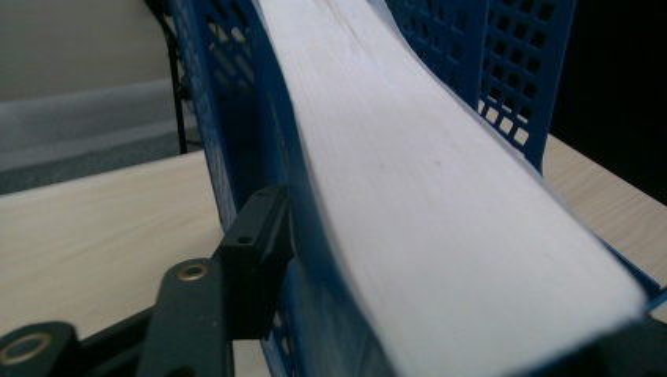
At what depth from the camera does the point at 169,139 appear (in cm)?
156.2

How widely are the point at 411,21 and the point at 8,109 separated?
162.1cm

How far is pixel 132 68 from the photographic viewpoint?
1365 mm

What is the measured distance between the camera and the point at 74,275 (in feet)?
0.967

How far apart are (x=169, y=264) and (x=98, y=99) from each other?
141.9cm

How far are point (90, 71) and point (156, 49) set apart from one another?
0.835 ft

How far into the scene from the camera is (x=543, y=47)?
25.8 cm

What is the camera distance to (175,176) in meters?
0.395

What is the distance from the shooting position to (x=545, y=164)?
1.547 feet

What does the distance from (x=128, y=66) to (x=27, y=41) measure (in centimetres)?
29.7

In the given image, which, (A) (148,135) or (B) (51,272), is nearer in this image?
(B) (51,272)

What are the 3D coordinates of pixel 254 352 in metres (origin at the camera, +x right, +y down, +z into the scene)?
(-0.062, 0.127, 0.263)

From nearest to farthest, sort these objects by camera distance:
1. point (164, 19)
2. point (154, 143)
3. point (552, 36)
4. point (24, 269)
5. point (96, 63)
1. point (552, 36)
2. point (24, 269)
3. point (164, 19)
4. point (96, 63)
5. point (154, 143)

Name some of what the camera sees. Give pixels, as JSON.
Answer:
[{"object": "page block", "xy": [441, 195]}]

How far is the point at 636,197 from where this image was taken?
43.6 cm

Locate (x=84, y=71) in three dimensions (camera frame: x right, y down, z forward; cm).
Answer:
(-94.9, -44.6, 128.6)

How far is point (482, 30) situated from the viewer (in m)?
0.207

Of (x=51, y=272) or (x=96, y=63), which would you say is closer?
(x=51, y=272)
